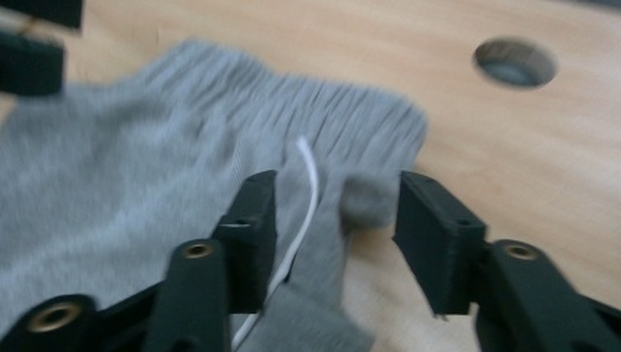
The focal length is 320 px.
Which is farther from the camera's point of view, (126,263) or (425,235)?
(126,263)

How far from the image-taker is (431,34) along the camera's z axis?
227 millimetres

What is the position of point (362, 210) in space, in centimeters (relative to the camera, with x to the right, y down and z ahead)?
(2.2, 1.5, 13.5)

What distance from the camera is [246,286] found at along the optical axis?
2.83 inches

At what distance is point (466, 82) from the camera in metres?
0.200

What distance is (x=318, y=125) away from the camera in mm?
165

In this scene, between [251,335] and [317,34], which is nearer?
[251,335]

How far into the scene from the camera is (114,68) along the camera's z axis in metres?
0.231

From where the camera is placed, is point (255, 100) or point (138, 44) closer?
point (255, 100)

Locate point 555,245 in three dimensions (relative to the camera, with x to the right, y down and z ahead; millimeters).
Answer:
(112, 32, 143)

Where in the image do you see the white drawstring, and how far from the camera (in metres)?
(311, 172), 0.146 metres

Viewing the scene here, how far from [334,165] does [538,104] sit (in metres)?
0.135

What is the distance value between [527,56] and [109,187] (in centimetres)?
27.5

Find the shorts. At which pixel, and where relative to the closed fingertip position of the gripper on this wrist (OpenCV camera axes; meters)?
[147, 147], offset (-0.099, -0.022, 0.064)

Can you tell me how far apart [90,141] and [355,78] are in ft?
0.532

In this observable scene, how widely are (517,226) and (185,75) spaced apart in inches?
7.89

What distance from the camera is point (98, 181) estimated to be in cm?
16.9

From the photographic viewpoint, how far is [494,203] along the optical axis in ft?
0.512

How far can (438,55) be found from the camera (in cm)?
21.5
